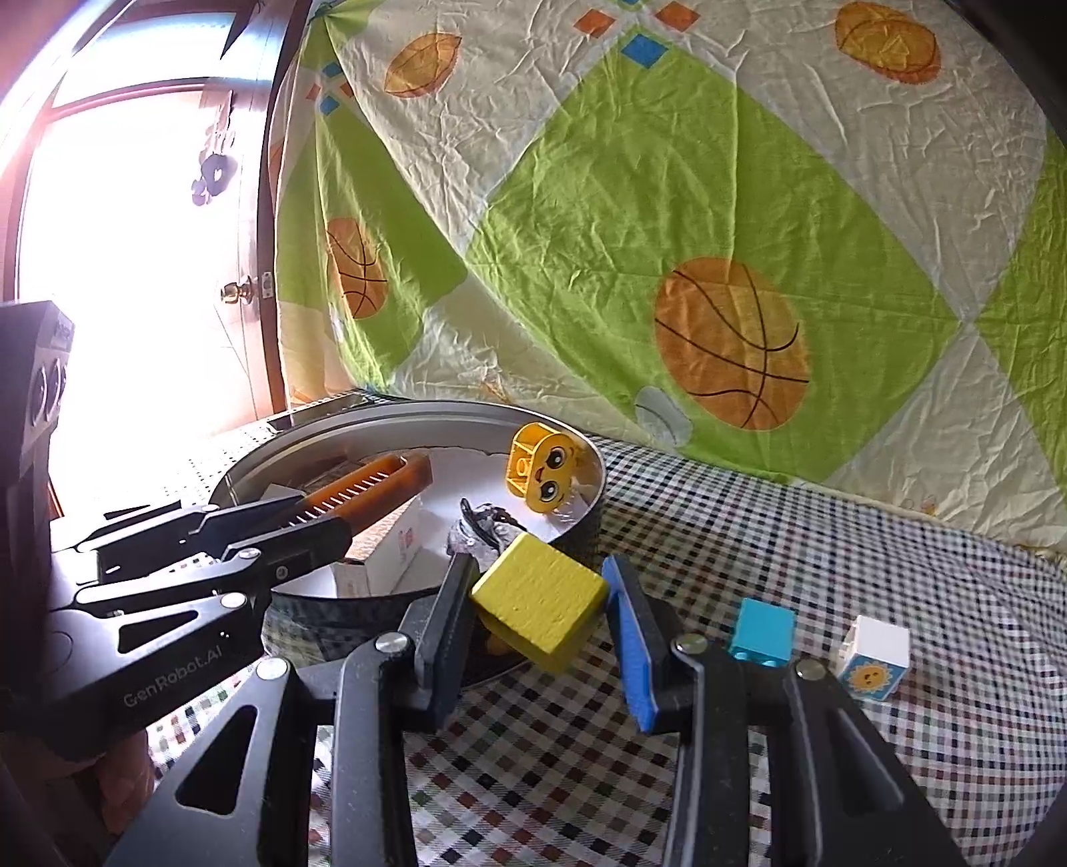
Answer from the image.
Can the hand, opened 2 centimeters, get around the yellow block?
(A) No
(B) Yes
A
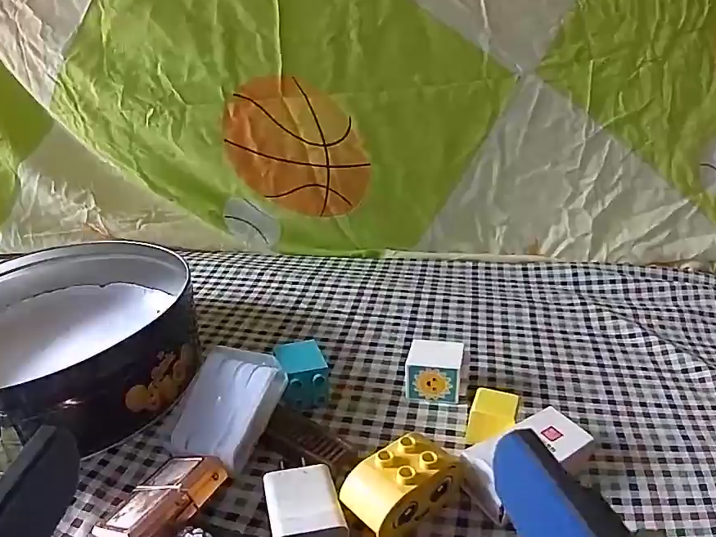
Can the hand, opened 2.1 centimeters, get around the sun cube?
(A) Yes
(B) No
B
